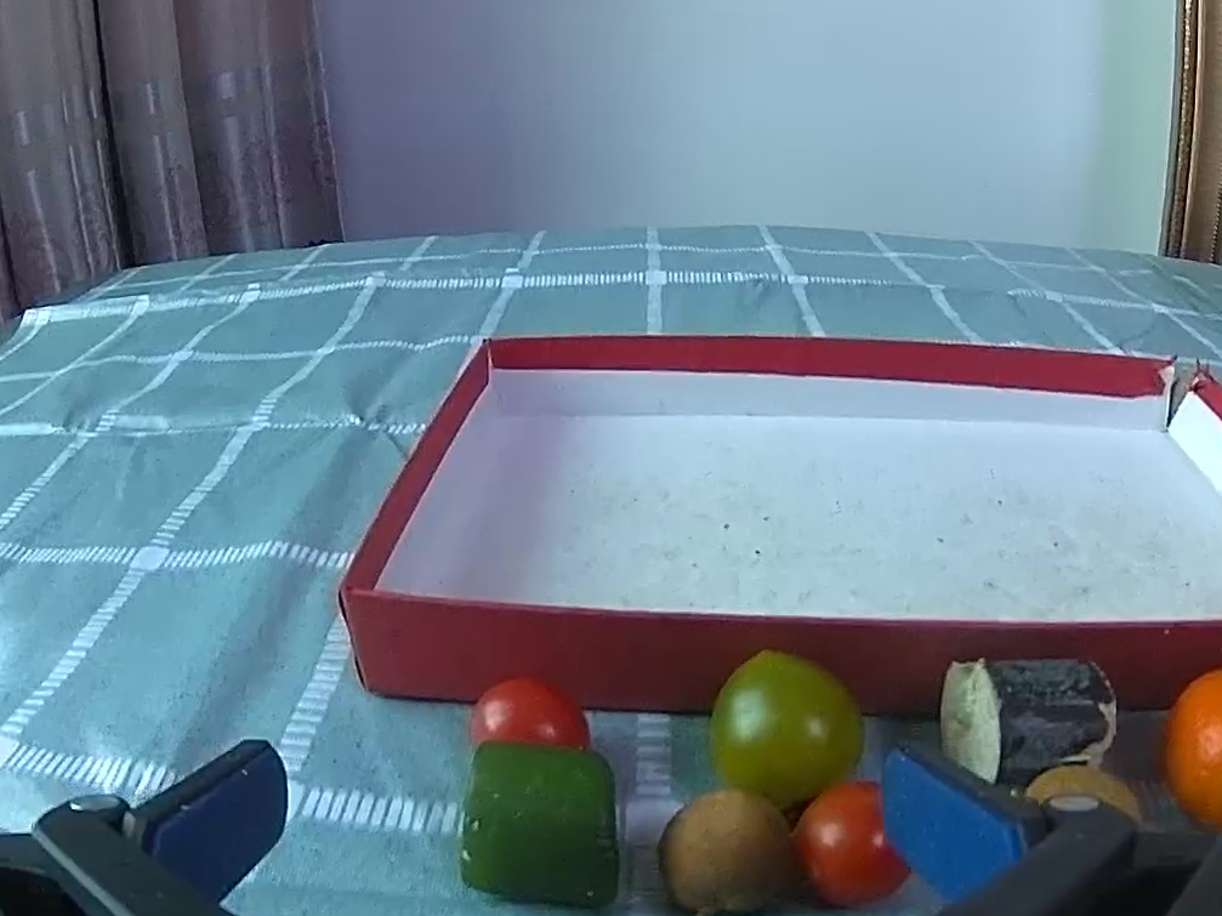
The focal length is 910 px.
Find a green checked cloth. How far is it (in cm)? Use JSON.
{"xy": [62, 574], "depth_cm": 29.1}
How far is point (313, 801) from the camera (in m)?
0.20
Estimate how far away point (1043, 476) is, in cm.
32.6
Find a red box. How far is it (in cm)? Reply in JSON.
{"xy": [614, 519], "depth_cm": 30.9}
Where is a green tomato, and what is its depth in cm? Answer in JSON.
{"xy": [783, 716], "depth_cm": 18.8}
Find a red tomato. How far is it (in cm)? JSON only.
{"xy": [851, 864], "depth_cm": 16.4}
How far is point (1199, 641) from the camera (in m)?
0.20
